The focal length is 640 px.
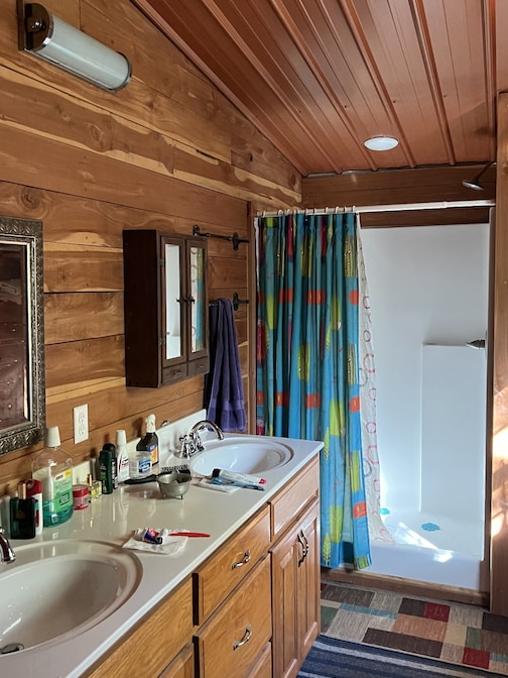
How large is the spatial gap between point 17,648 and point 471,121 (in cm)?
272

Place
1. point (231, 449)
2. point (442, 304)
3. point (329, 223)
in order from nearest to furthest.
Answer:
point (231, 449) < point (329, 223) < point (442, 304)

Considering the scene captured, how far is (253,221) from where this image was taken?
310 centimetres

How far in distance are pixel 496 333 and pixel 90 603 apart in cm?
202

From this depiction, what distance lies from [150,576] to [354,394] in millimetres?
1747

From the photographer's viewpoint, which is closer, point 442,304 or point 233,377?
point 233,377

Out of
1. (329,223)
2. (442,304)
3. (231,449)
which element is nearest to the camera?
(231,449)

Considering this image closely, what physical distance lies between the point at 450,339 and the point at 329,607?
5.46 feet

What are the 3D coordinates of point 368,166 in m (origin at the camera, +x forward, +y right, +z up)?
(3.61, 0.65, 0.98)

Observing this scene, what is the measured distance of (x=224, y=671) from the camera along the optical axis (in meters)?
1.70

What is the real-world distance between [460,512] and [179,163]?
257 cm

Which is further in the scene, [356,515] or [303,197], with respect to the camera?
[303,197]

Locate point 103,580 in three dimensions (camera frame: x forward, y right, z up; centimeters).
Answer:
(148, -35, -55)

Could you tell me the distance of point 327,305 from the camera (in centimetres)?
301

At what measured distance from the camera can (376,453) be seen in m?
3.22

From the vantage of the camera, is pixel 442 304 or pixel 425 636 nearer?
pixel 425 636

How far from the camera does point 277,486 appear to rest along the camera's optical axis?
2066 millimetres

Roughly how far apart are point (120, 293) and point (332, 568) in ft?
6.18

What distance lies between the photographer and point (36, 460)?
170cm

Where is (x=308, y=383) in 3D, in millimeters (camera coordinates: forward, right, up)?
(3065, 261, -213)

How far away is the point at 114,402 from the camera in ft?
6.83

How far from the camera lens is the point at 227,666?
5.65 feet

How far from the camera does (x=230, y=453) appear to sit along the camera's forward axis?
8.30 ft
